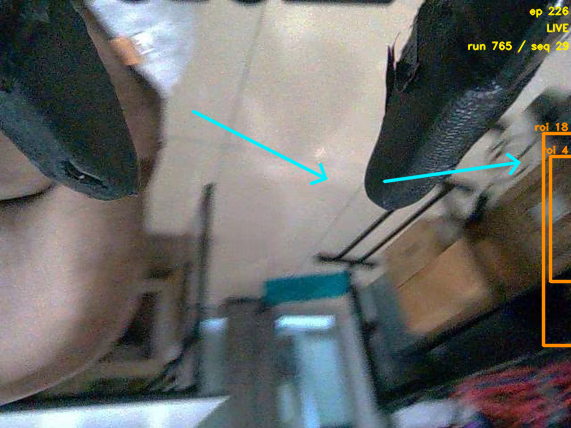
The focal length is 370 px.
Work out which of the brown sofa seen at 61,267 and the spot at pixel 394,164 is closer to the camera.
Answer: spot at pixel 394,164
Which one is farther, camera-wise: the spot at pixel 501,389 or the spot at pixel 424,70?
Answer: spot at pixel 501,389
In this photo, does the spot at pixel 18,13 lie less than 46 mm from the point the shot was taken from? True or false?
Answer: false
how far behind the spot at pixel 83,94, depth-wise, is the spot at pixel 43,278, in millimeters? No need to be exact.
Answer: 521
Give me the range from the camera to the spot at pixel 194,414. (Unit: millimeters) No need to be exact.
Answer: 974
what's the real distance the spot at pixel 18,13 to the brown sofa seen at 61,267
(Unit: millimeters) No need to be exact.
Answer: 612
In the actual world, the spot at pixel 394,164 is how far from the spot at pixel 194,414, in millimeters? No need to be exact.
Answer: 1082
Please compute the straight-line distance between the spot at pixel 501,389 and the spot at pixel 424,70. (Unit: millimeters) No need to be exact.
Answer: 1222
